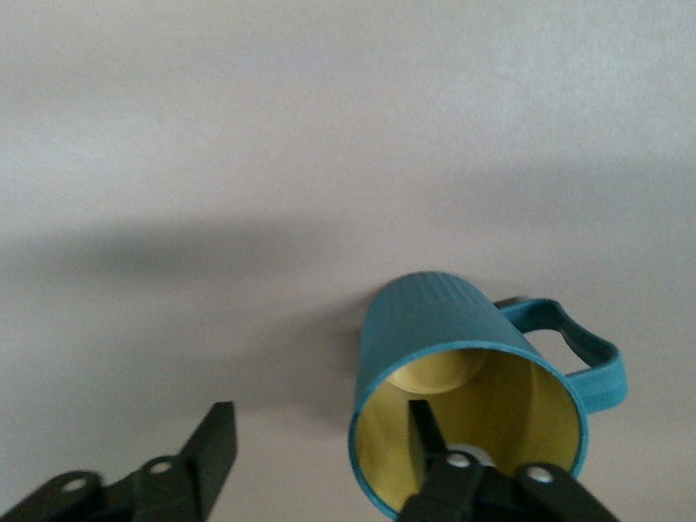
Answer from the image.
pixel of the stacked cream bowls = no stacked cream bowls in view
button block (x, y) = button block not found
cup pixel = x=468, y=382
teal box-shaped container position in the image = teal box-shaped container not found
